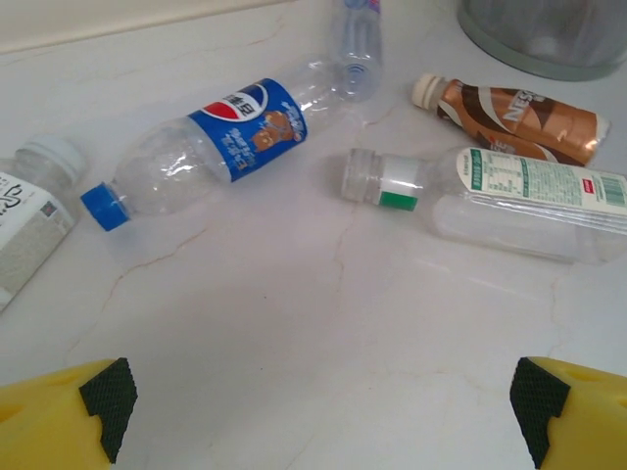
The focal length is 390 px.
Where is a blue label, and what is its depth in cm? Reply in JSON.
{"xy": [256, 124], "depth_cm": 28.9}
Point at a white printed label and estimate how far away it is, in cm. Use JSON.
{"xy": [486, 171], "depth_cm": 26.5}
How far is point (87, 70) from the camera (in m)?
0.379
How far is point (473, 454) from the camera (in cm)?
22.7
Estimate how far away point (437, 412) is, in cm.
23.9
